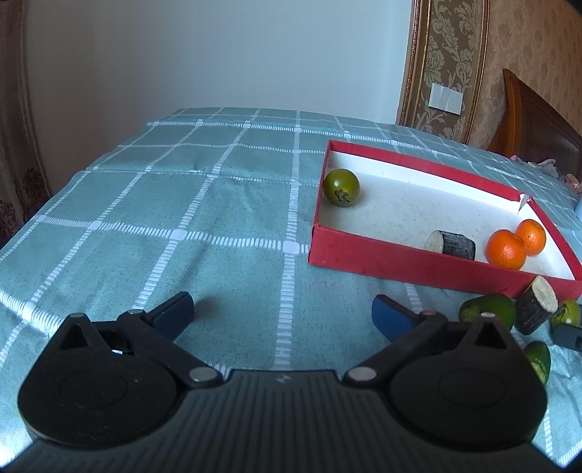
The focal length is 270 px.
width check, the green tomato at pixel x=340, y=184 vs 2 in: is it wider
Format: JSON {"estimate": false}
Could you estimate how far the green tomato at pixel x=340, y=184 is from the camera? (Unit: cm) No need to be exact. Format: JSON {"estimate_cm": 23}
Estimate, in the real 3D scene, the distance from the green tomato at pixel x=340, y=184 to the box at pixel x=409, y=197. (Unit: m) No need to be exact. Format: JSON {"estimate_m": 0.10}
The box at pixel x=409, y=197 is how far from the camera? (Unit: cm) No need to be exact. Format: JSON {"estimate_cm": 28}
